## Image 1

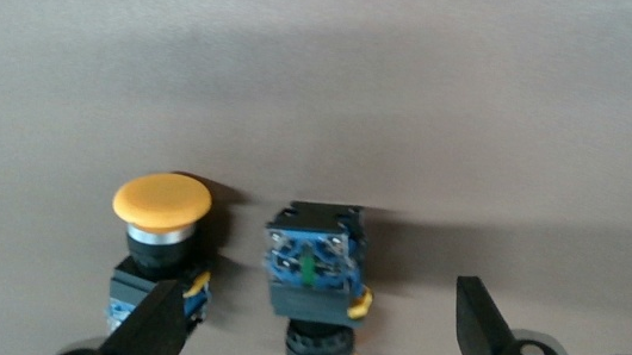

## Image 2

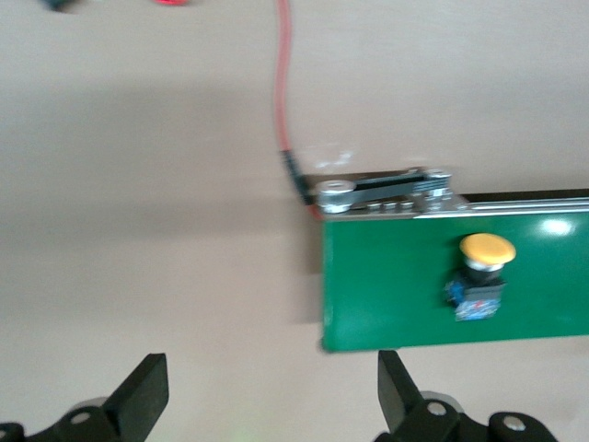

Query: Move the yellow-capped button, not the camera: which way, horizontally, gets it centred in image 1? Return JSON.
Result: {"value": "right"}
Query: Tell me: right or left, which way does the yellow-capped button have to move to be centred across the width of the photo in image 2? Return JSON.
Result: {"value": "left"}
